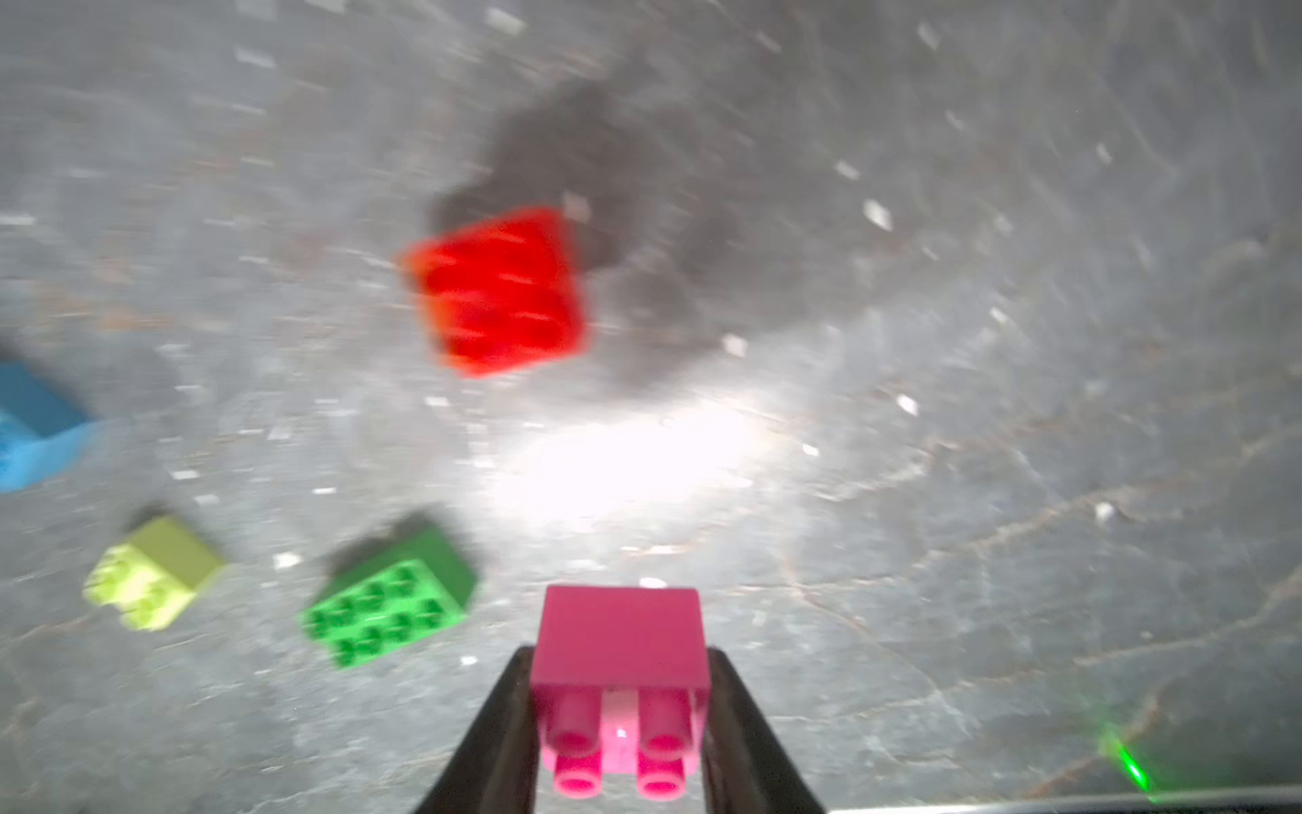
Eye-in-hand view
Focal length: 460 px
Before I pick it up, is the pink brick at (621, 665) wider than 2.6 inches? nope
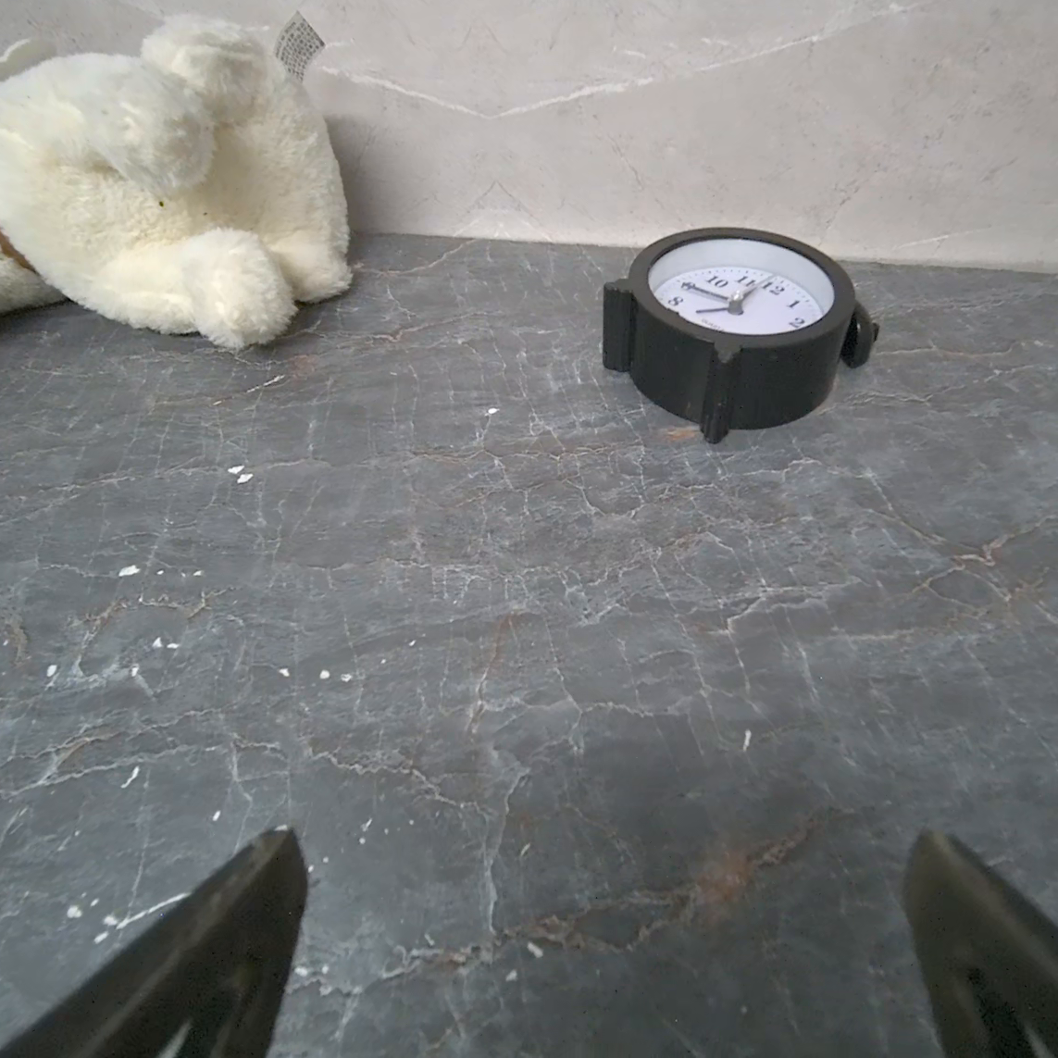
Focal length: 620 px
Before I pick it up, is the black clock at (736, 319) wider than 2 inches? yep
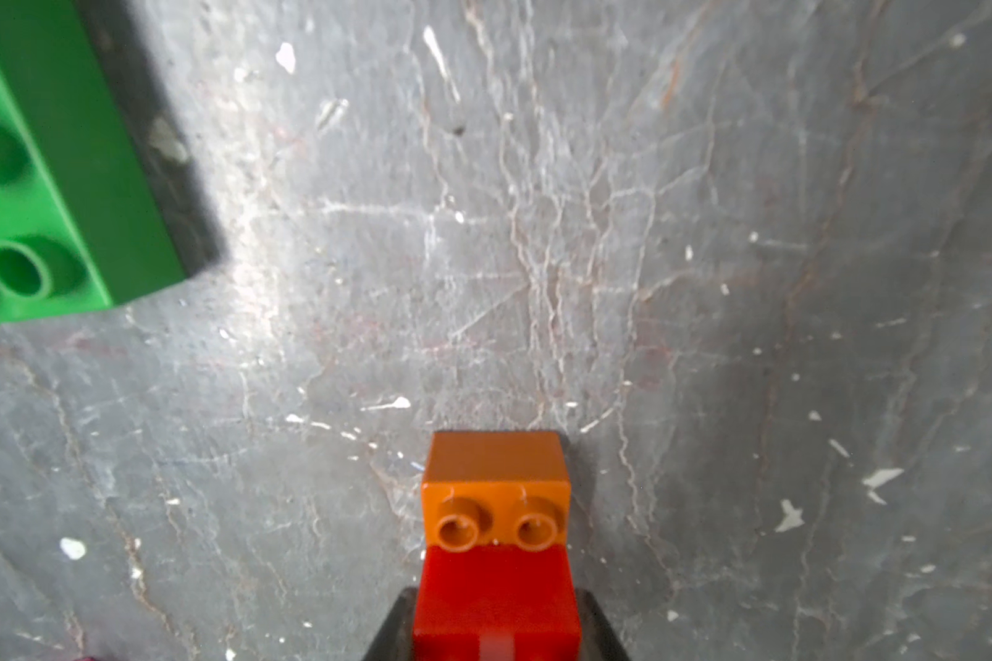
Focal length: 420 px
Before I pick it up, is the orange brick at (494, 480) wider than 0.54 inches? yep
